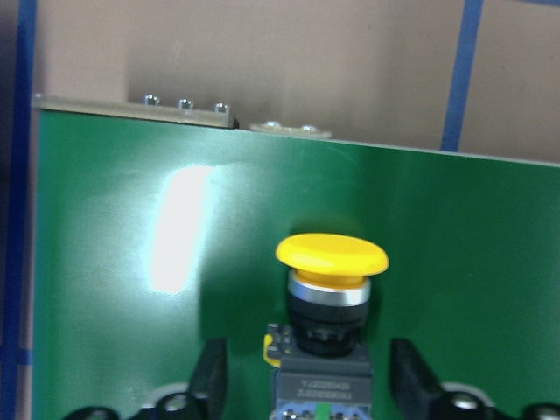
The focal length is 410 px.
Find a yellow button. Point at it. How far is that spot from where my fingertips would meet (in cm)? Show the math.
Where the fingertips would meet: at (313, 357), depth ≈ 16.0 cm
Yellow button: at (329, 260), depth ≈ 14.8 cm
Ahead = object depth - fingertip depth = 14.8 - 16.0 = -1.2 cm
Right of the fingertips ≈ 0.5 cm
Down from the fingertips ≈ -4.0 cm
Total distance = sqrt(ahead^2 + right^2 + down^2) = sqrt((-1.2)^2 + 0.5^2 + (-4.0)^2) = 4.2 cm
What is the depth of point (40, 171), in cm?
16.3
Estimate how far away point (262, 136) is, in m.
0.162
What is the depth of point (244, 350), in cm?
17.2
